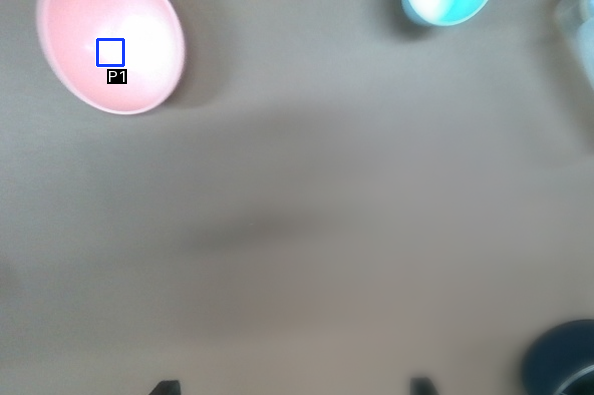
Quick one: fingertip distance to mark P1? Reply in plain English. Mark P1 lies roughly 16.5 inches from the fingertips.
